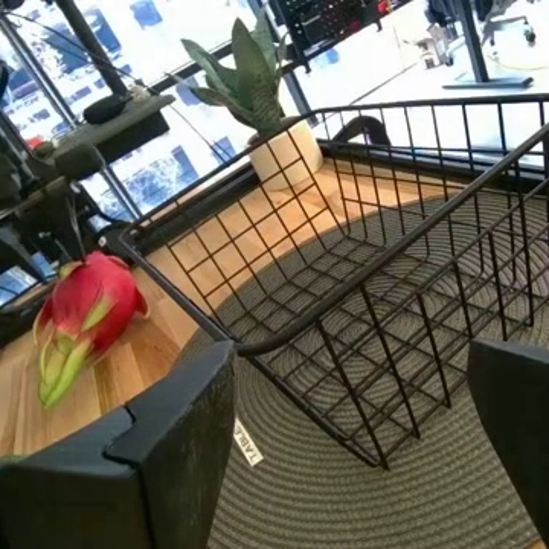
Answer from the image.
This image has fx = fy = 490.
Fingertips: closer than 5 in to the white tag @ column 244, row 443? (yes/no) no
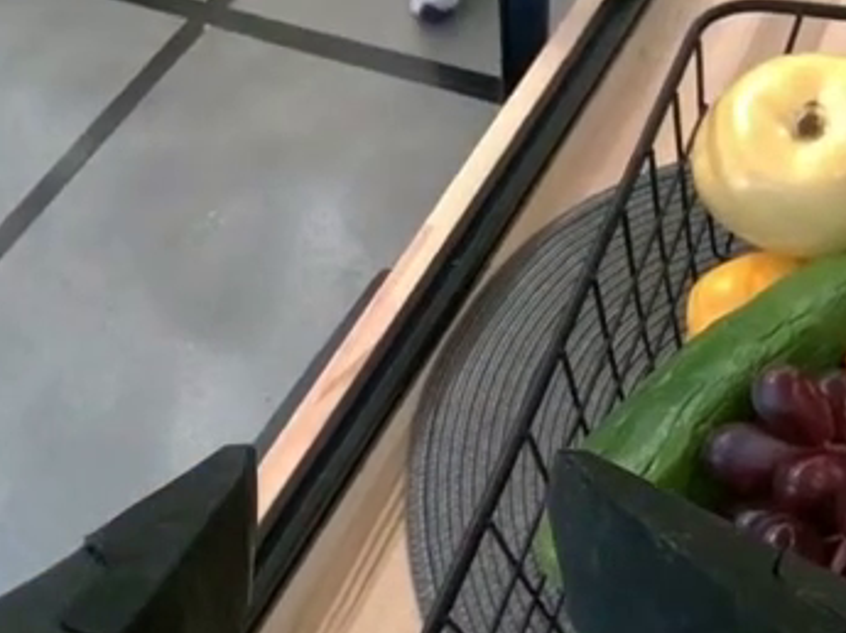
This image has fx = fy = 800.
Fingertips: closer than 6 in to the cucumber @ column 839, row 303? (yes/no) no
